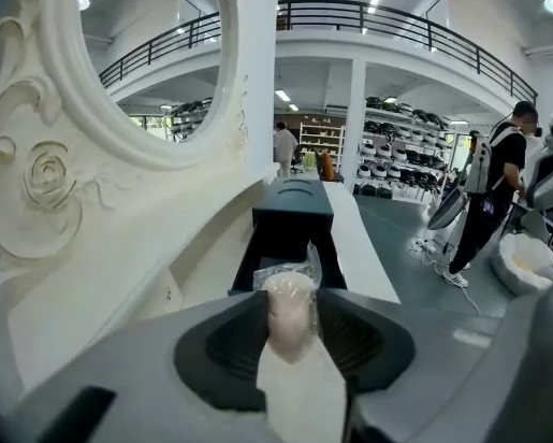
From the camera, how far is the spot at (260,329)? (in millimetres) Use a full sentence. Along the camera's viewing axis, the spot at (260,329) is 104 millimetres out.
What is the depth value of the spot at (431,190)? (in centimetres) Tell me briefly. The spot at (431,190) sits 258.9 centimetres from the camera.
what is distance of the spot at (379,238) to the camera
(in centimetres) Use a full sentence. From the viewpoint of this photo, the spot at (379,238) is 173.2 centimetres away.
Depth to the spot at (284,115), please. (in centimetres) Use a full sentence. From the viewpoint of this photo, the spot at (284,115) is 458.5 centimetres away.
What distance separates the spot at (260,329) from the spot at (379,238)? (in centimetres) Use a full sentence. The vector from the spot at (260,329) to the spot at (379,238) has a length of 205.4 centimetres.
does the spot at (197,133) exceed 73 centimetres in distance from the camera No.
